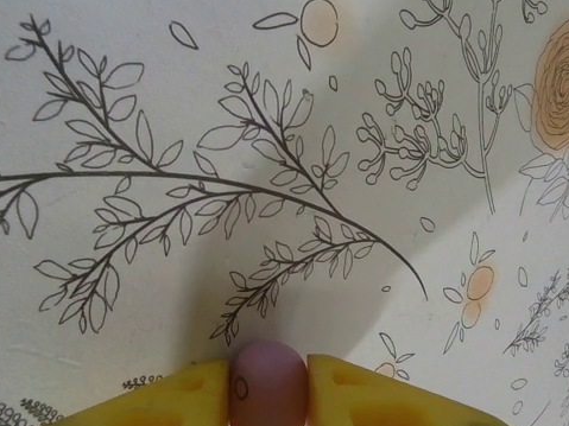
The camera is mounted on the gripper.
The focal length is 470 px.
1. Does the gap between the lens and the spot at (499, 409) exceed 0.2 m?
Nope.
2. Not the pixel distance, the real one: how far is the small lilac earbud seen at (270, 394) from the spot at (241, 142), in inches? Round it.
Roughly 2 in.
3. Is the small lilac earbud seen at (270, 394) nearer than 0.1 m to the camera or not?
Yep.
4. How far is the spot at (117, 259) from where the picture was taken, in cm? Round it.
Roughly 8 cm.
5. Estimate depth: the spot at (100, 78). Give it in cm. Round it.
Roughly 7 cm.
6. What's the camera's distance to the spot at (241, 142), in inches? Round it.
Roughly 3 in.
